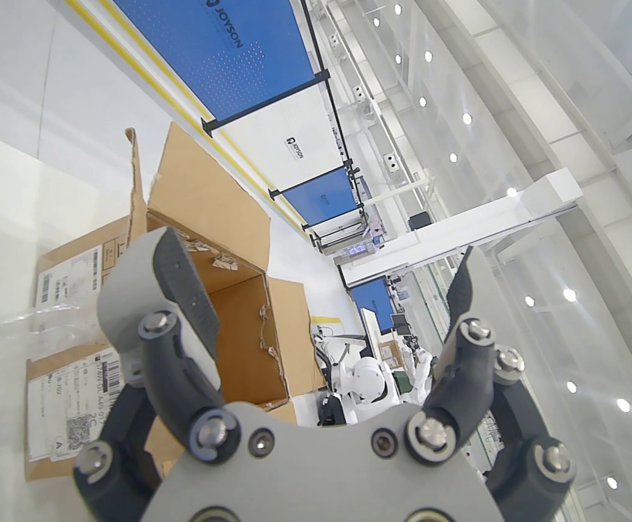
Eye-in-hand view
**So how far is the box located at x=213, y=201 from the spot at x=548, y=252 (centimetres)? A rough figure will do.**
671 cm

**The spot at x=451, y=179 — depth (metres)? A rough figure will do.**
6.56 m

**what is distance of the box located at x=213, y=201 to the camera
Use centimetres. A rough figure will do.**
43 cm

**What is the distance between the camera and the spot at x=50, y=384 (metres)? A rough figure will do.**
0.29 m

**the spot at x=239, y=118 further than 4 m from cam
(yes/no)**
no

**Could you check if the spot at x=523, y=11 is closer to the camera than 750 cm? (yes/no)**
yes

